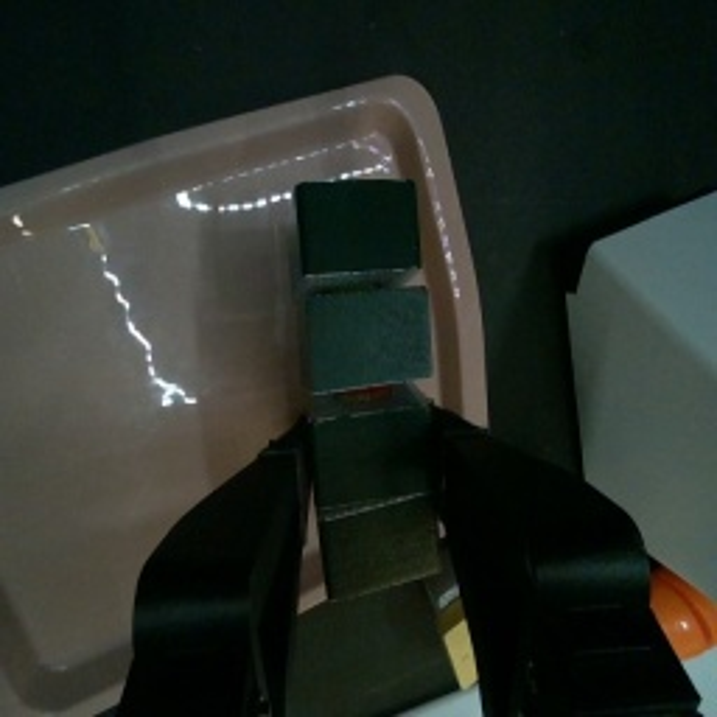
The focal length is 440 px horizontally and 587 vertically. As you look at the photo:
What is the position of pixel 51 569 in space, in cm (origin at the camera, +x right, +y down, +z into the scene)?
(-11.9, 6.0, 16.8)

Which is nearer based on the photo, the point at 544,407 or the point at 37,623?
the point at 37,623

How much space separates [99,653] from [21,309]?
0.350ft

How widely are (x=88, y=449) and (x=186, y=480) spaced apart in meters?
0.036

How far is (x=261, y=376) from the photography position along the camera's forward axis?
173 millimetres

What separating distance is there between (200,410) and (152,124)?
3.11 inches

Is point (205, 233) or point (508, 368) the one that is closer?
point (205, 233)

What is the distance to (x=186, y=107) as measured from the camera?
153 millimetres

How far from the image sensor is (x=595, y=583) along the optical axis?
0.071 m

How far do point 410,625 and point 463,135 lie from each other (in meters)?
0.166

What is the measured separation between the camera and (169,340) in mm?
164

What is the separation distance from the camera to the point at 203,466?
0.174 meters

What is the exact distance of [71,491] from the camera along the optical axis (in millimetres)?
165

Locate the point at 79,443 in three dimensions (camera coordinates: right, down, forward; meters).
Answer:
(-0.105, 0.023, 0.163)

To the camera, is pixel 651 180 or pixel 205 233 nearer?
pixel 205 233

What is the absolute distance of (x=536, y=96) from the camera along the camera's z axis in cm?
18.3

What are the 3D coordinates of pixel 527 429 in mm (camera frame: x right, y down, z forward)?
(80, 24, 209)

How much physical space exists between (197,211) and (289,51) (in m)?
0.055

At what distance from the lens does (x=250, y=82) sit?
15.7cm

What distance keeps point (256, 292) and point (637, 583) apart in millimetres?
137

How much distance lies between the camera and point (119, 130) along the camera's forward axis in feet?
0.492
